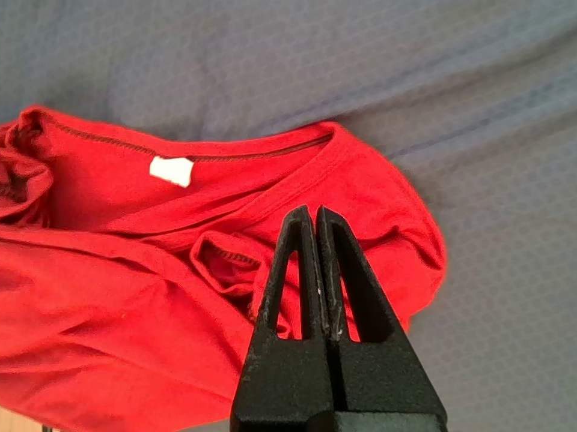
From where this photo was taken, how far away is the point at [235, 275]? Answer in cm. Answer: 24 cm.
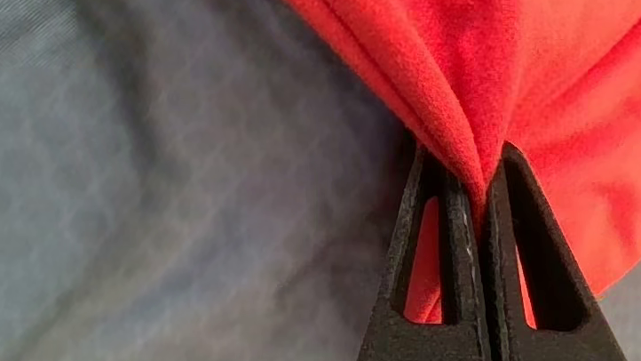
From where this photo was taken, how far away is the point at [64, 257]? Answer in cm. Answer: 12 cm.
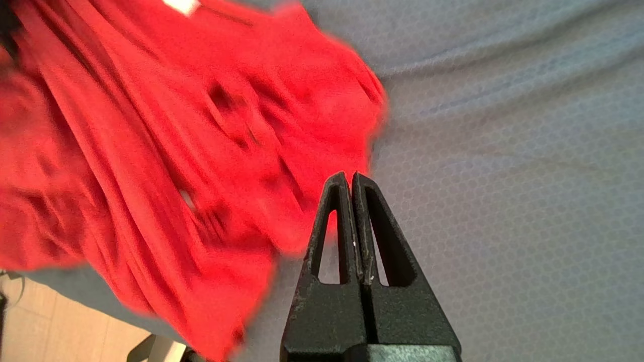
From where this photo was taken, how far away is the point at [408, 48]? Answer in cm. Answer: 26 cm.
